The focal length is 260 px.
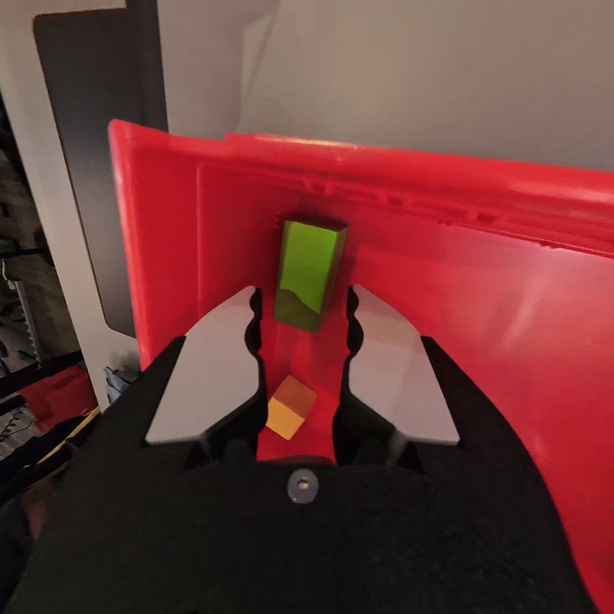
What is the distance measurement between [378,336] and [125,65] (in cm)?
23.8

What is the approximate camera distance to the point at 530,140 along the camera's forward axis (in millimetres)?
115

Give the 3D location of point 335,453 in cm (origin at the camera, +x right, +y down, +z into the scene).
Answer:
(2.3, 11.7, 20.6)

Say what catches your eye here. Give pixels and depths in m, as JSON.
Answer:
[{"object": "red bin", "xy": [465, 315], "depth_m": 0.148}, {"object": "long green block", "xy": [307, 274], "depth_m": 0.140}, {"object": "small orange-yellow cube", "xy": [289, 408], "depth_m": 0.187}]

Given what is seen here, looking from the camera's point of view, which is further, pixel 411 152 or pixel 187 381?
pixel 187 381

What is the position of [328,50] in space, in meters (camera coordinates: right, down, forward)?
(0.011, -0.129, 0.129)

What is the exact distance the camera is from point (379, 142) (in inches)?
5.34

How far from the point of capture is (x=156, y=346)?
0.103 meters

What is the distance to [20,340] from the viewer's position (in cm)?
204.1

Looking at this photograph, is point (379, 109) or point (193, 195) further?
point (379, 109)

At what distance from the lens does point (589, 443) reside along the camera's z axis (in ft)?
0.489

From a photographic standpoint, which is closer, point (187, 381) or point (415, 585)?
point (415, 585)

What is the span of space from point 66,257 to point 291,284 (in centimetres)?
27.9

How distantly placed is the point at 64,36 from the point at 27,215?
181.6cm

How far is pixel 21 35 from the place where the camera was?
191 mm

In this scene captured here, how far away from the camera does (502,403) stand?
159mm

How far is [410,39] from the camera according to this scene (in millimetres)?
117

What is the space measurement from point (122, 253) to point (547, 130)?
30.4cm
